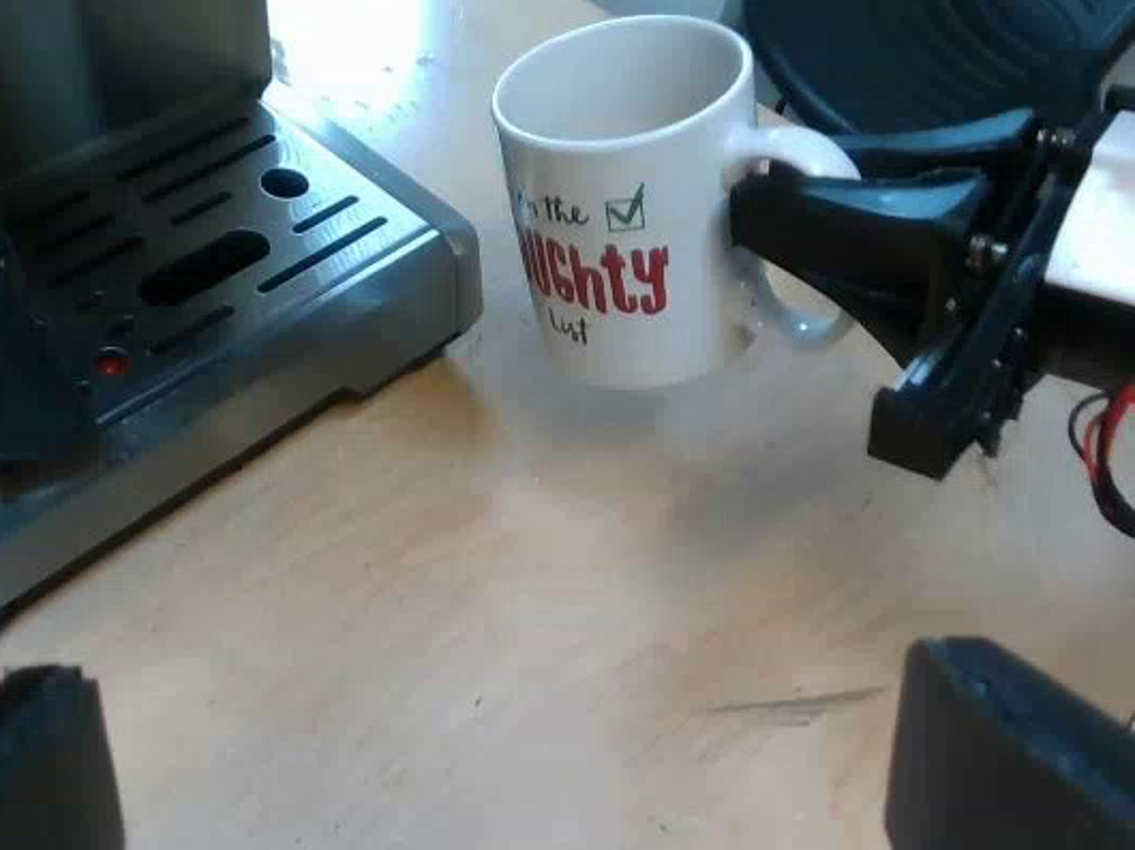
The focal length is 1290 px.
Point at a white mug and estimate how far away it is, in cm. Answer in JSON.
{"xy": [613, 163], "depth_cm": 36.8}
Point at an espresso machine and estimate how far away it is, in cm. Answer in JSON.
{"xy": [71, 270], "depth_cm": 45.4}
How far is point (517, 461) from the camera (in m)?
0.509
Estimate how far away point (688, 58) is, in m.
0.414
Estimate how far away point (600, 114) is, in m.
0.434
